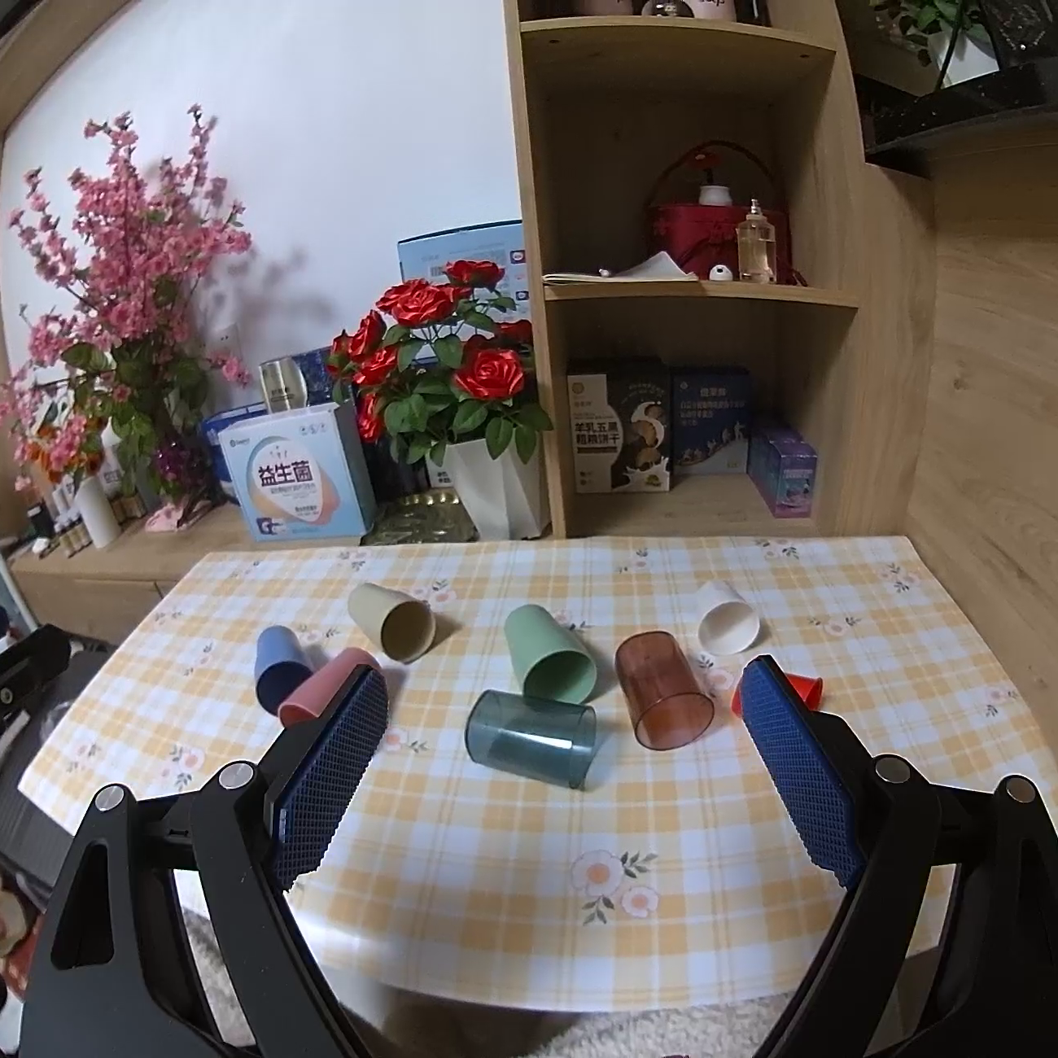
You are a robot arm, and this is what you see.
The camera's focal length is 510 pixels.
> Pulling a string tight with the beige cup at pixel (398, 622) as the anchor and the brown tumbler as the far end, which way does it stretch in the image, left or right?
right
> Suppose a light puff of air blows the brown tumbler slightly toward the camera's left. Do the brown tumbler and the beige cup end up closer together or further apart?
closer together
